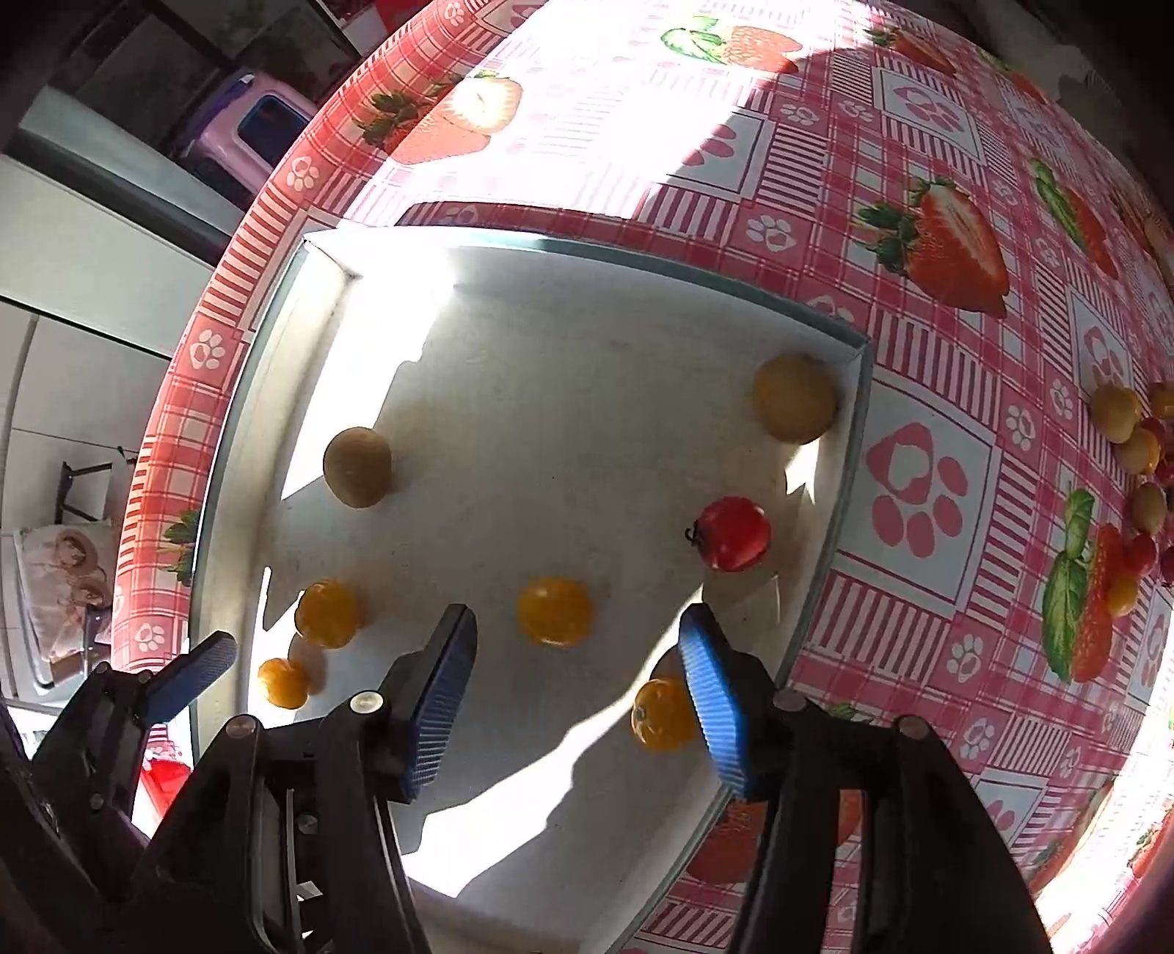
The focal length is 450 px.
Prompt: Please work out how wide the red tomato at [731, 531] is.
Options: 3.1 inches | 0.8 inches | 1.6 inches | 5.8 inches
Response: 0.8 inches

